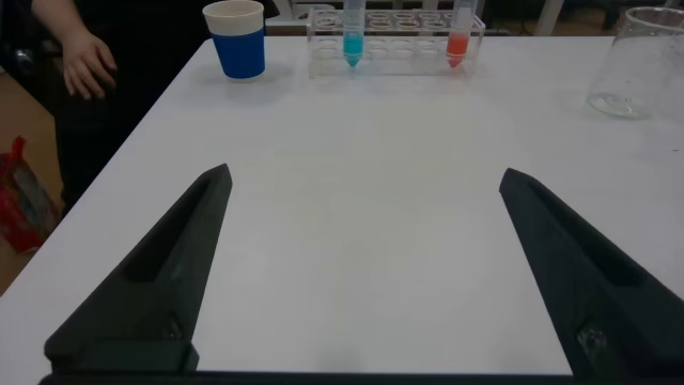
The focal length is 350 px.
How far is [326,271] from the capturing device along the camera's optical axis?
0.861 ft

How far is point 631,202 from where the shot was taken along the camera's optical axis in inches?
12.42

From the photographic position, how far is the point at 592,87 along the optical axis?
1.427 feet

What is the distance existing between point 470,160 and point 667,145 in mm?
227

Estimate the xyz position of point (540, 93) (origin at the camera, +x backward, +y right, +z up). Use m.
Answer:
(-0.464, 0.276, 0.132)

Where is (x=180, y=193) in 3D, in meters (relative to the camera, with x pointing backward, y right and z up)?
(-0.322, -0.145, -0.001)

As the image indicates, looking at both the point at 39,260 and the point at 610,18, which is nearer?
the point at 39,260

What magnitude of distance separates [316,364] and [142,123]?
349 millimetres

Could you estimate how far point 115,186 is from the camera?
33.1cm

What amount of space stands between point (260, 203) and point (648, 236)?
0.332 m

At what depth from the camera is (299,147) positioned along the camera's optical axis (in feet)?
1.235

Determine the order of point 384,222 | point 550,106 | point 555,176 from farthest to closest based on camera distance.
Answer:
point 550,106 > point 555,176 > point 384,222

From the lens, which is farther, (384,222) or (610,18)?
(610,18)

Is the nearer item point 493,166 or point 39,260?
point 39,260

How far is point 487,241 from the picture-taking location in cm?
28.3

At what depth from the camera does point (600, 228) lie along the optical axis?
0.965 ft

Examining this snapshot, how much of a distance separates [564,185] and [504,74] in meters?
0.242

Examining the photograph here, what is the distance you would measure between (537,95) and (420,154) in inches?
8.68

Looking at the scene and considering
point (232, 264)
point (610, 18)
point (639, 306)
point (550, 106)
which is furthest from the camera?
point (610, 18)

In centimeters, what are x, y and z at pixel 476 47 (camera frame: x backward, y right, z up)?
(-49.9, 20.4, 20.9)

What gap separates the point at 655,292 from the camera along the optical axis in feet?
0.245

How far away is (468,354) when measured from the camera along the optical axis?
21.8 centimetres

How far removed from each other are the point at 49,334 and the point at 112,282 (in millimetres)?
216
